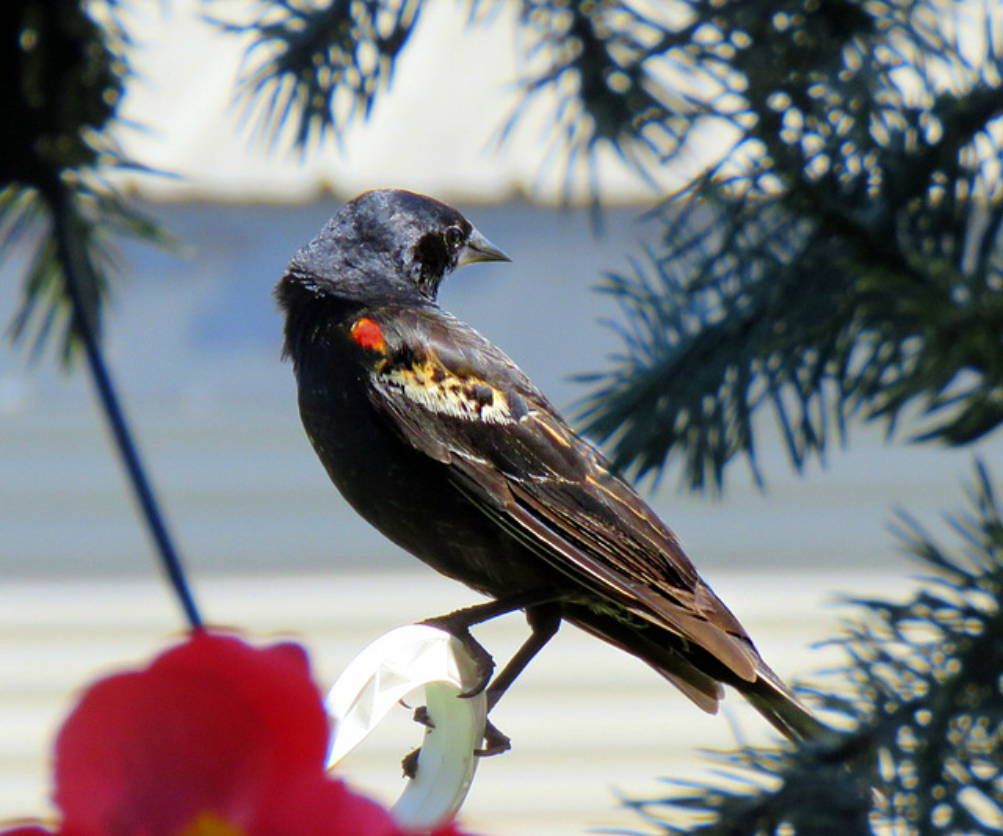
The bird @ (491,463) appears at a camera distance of 60 centimetres.
